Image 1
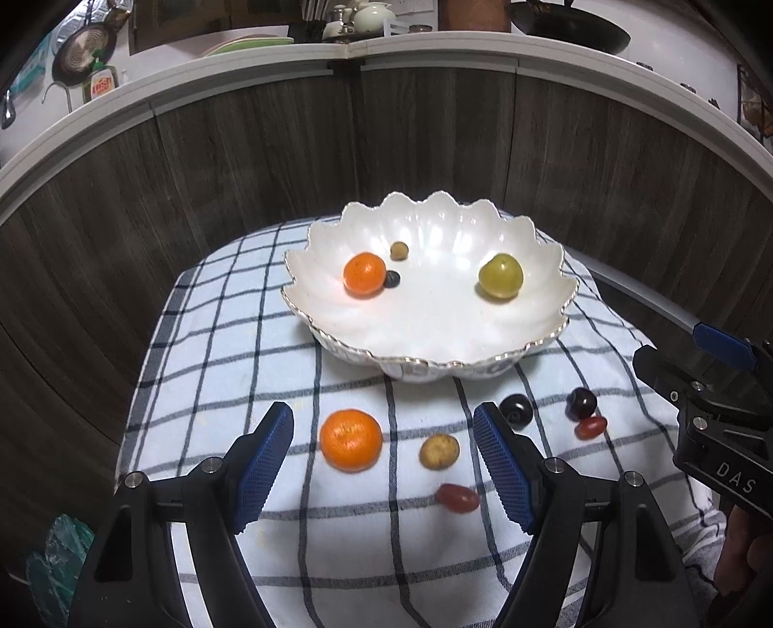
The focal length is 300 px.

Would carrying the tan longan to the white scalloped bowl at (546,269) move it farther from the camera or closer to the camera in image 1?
farther
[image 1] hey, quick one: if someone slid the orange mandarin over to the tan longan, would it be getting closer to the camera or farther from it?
closer
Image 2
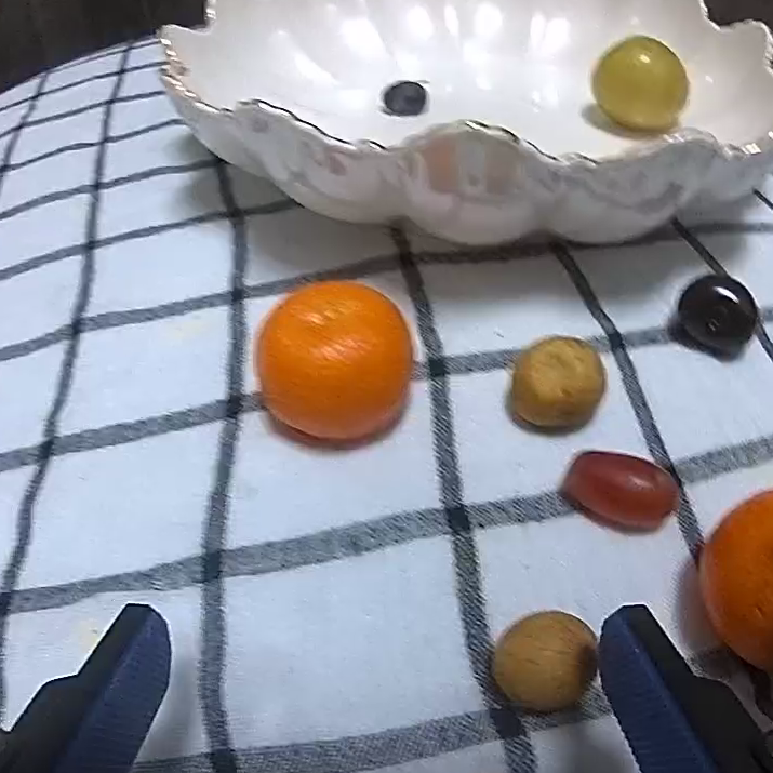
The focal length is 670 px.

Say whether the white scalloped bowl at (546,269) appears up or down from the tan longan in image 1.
up
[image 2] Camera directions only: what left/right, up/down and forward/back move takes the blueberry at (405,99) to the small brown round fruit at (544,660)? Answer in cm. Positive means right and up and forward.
+2.1, -20.8, -16.4
